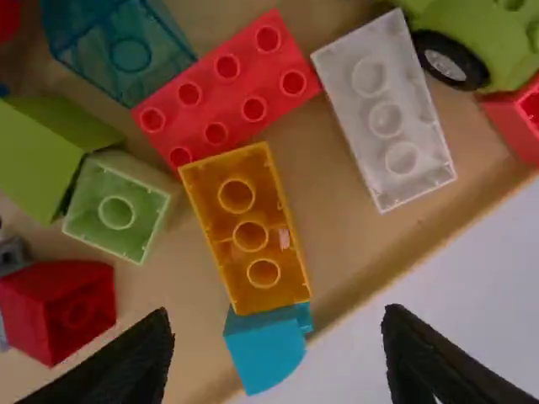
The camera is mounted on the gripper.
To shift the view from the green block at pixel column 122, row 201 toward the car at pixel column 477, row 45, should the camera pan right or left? Right.
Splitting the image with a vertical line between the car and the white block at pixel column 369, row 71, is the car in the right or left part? Right.
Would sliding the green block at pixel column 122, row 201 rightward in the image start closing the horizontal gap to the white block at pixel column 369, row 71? Yes.
